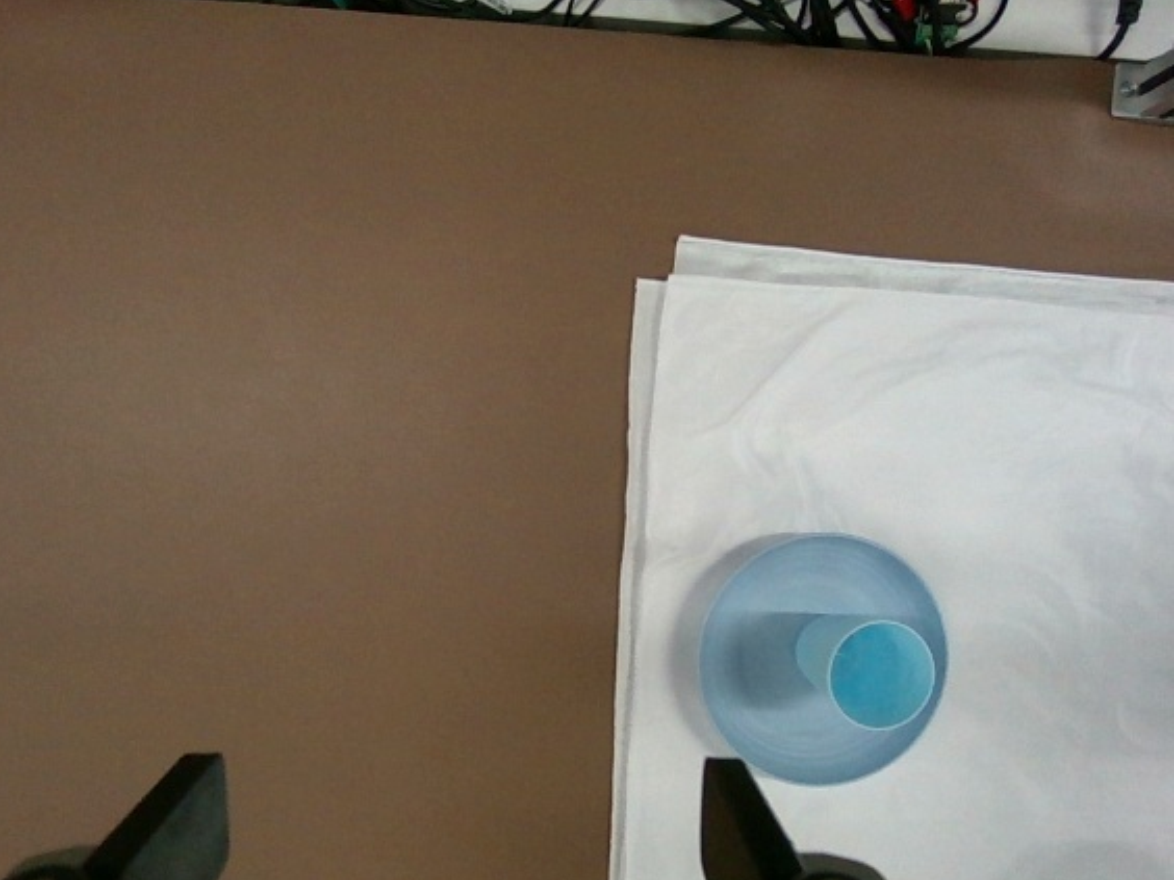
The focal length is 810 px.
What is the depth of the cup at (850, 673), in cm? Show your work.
Real span ≈ 9.1 cm
Edge pixels: (802, 673), (935, 673)
Apparent span = 935 − 802 = 133 px
Distance from the camera = focal length × real span / apparent span = 810 × 9.1 / 133 = 55.4 cm
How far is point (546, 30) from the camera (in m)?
0.620
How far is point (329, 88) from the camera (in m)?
0.618
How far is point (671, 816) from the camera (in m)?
0.641
